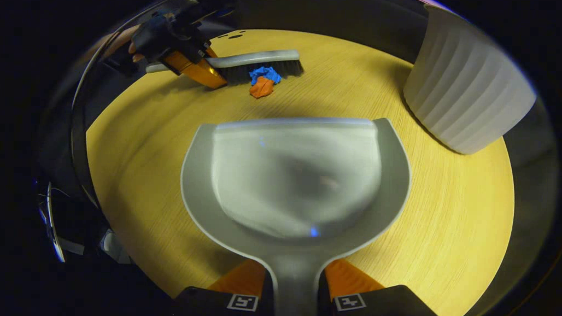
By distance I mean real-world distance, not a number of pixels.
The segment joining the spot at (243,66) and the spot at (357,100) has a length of 19.8 cm.
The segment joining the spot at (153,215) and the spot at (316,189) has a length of 21.4 cm.
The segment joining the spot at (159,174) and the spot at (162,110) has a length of 16.6 cm.
